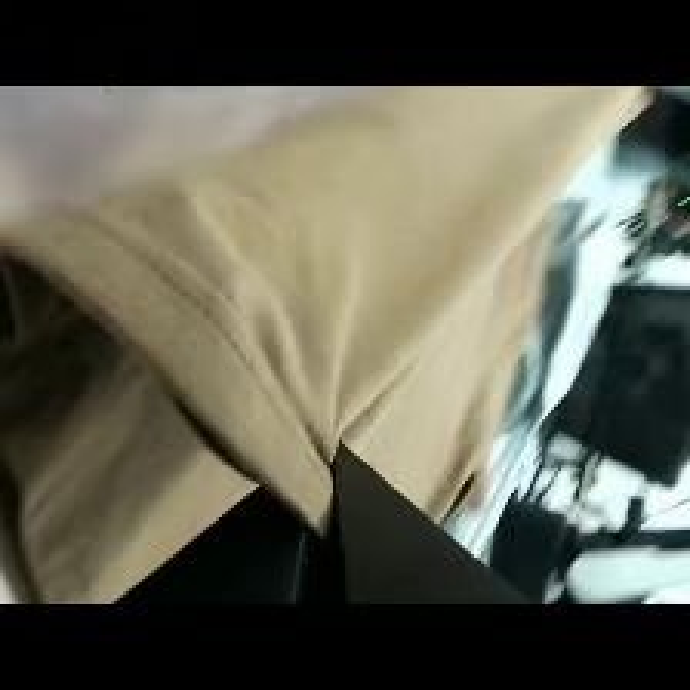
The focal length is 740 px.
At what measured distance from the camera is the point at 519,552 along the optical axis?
832mm

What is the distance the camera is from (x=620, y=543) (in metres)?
0.850

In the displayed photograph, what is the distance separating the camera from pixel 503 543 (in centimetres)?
83.8

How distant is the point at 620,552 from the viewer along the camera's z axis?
84.4cm

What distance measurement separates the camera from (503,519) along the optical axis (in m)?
0.846

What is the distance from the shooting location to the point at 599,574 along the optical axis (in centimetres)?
83.7

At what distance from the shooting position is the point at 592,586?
32.89 inches

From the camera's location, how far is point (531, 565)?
828mm
